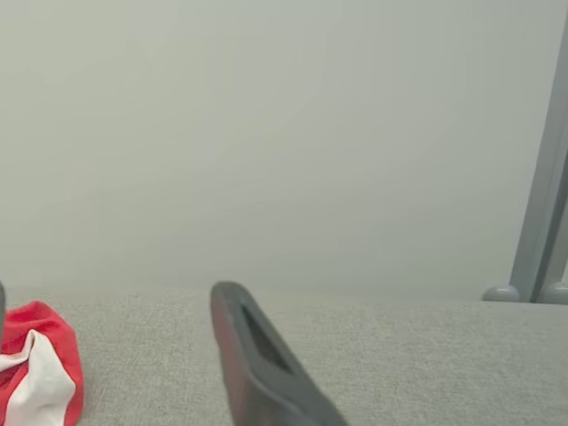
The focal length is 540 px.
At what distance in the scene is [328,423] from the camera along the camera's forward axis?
7.5 centimetres

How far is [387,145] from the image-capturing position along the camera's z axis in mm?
688

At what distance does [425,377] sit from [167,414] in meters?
0.15

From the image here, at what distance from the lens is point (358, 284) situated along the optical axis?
0.74 m

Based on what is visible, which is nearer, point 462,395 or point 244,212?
point 462,395

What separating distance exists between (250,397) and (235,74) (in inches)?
24.12

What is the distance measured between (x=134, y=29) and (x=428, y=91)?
0.34 metres

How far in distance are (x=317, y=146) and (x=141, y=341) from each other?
389 mm

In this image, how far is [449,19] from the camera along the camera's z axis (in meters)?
0.65

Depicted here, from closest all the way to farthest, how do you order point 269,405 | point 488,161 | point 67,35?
1. point 269,405
2. point 67,35
3. point 488,161

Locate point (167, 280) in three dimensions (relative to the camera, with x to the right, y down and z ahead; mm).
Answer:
(-160, 95, 748)

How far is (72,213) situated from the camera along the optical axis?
28.20 inches

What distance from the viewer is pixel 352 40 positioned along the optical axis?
2.131 feet

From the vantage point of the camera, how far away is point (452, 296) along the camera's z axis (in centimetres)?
74.9

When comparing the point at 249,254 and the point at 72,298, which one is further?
the point at 249,254

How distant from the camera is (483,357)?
1.219ft

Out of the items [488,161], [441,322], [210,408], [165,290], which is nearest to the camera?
[210,408]

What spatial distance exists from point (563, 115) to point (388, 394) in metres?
0.48

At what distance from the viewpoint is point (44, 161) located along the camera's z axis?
692 millimetres

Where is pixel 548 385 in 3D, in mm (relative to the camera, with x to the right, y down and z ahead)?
(145, 99, 344)

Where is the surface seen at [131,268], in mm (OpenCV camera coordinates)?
(-211, 78, 742)

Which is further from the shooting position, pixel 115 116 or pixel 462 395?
pixel 115 116

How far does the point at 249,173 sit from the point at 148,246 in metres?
0.17
